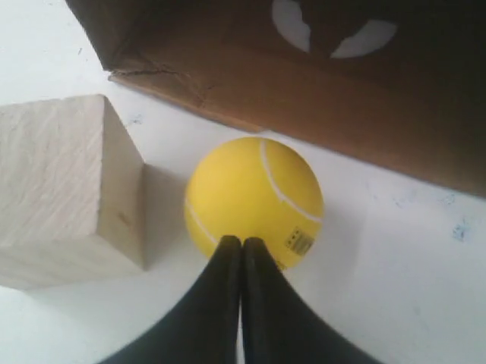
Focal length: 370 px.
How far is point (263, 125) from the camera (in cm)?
21.6
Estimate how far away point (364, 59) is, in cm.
23.9
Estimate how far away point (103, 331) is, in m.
0.167
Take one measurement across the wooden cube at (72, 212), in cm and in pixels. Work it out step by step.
True span ≈ 8.2 cm
Endpoints: (72, 98), (72, 281)
Apparent span = 281 - 98 = 183 px
